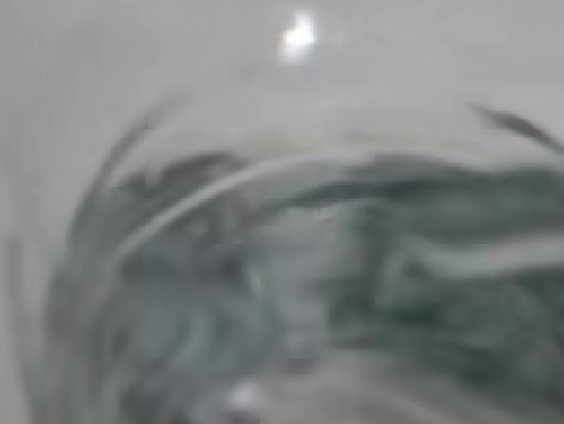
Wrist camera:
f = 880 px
1. What's the camera depth reading for pixel (464, 13) in cm?
I'd say 42.3 cm.
2. Relative to pixel (543, 121), how far back does pixel (27, 65) sit in cm?
By about 5.6 cm.
3. Are the camera and pixel (203, 123) separated by more than 10 cm?
yes
4. Could you estimate how far pixel (42, 167) is from the camera in cm?
Approximately 31.4 cm.
5. How far is it from pixel (464, 13) over to pixel (42, 167) in cm?
I'd say 21.8 cm.
6. What is the distance between the camera and pixel (22, 342) in cm?
About 24.5 cm.
